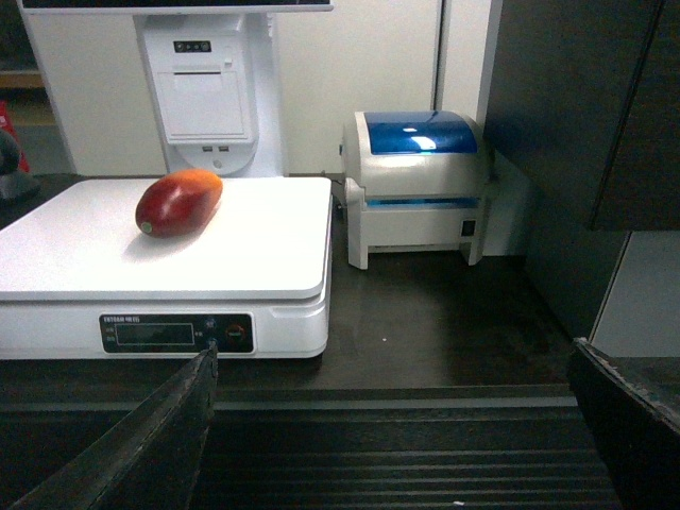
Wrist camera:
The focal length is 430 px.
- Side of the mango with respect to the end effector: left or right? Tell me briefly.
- For the mango, it's left.
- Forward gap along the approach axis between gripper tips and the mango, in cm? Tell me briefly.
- 30.2 cm ahead.
